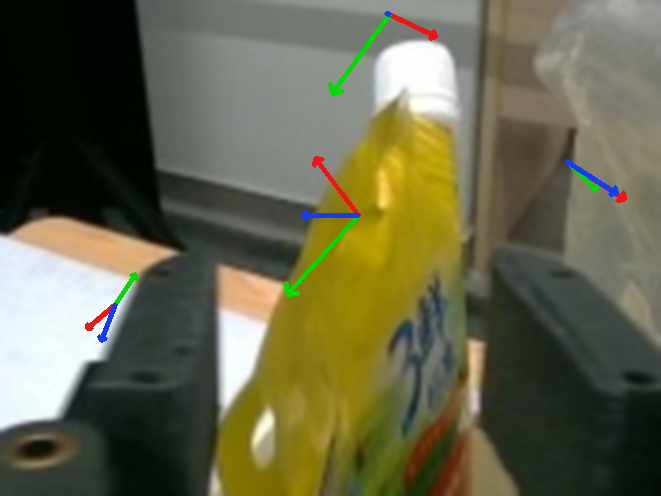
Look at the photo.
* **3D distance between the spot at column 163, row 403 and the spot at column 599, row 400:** 3.9 centimetres
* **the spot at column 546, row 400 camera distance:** 8.5 centimetres
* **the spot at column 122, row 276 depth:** 53.0 centimetres
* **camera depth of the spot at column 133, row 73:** 143.7 centimetres
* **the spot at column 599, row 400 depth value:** 7.4 centimetres
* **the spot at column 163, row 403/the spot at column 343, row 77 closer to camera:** the spot at column 163, row 403
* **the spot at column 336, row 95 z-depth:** 151.8 centimetres
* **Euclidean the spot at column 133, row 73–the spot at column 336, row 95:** 37.0 centimetres
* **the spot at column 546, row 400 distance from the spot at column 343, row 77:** 144.6 centimetres
